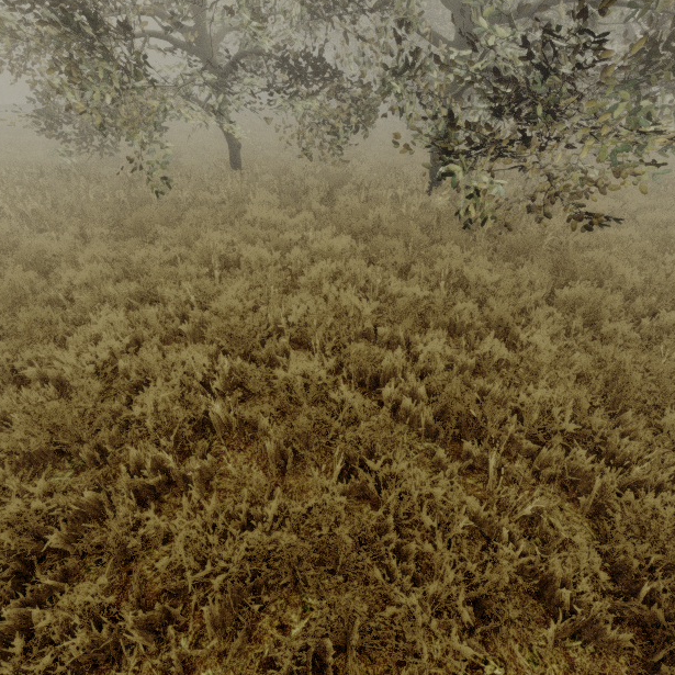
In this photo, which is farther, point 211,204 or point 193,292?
point 211,204

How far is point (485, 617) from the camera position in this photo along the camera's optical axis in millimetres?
2409

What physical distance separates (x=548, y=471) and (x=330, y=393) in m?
2.08

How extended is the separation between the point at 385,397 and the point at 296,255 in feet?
11.3

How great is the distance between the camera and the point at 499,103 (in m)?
5.38

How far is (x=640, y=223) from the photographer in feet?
27.0

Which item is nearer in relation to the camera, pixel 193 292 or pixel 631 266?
pixel 193 292

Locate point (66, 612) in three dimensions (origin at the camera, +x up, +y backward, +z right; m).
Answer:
(-1.69, -2.13, -1.66)

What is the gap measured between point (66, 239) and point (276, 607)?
26.4ft

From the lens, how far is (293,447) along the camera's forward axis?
334 centimetres

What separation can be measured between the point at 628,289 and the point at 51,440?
25.4 ft

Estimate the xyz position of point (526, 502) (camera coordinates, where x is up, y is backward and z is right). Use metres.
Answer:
(-1.35, -2.86, 1.54)

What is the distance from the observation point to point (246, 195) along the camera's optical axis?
9.19 meters

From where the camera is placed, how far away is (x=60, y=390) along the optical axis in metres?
4.06

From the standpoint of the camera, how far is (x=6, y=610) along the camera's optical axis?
230 cm

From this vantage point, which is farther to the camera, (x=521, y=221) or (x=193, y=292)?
(x=521, y=221)

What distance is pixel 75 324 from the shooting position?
516 centimetres

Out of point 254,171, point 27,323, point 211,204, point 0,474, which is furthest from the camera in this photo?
point 254,171

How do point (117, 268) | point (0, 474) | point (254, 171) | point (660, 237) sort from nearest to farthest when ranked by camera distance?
point (0, 474) < point (117, 268) < point (660, 237) < point (254, 171)

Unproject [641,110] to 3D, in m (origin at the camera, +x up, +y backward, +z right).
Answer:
(2.49, -3.90, 3.34)

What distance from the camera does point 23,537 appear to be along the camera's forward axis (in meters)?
2.54

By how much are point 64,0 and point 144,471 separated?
24.3ft

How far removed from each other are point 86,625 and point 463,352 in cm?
422
